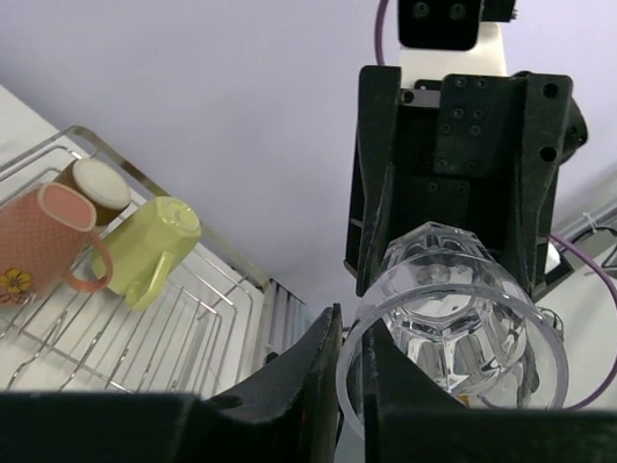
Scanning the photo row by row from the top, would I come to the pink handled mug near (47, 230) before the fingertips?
yes
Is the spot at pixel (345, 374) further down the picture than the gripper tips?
yes
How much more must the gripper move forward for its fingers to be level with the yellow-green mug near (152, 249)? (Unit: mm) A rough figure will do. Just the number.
247
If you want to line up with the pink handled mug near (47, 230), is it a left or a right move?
left
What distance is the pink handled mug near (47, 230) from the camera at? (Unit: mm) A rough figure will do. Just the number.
382
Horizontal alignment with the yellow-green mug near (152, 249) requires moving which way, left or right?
left
